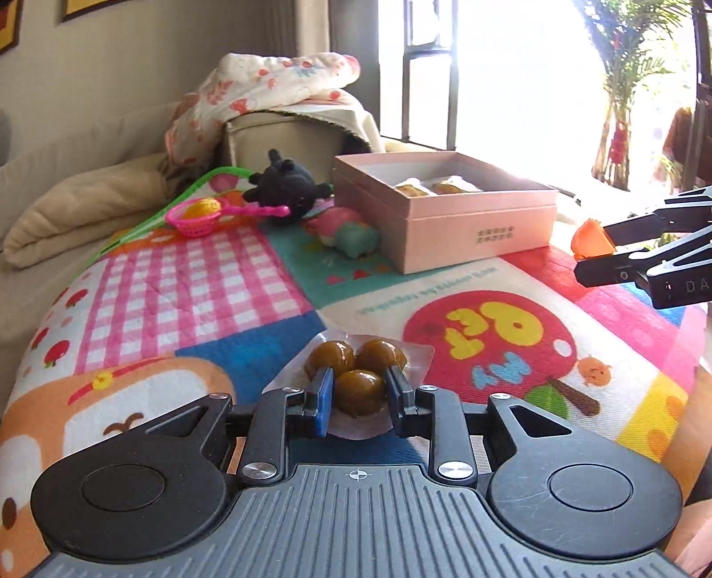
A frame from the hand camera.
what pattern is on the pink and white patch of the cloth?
It's a gingham check.
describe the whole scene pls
A black gripper is closed around a cluster of three shiny brown balls in a clear wrapper, over a brightly patterned cloth. Behind it are a pink open box, a black toy and a small pink basket with a handle, and a second gripper on the right holds something orange. The background has a beige sofa or bed-like seat and a bright window with a plant.
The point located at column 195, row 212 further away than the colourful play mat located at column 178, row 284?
yes
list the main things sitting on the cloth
wrapped brown balls, pink box, black toy, pink-and-green toy, pink basket with handle
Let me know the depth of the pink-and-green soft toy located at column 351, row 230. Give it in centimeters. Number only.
30.1
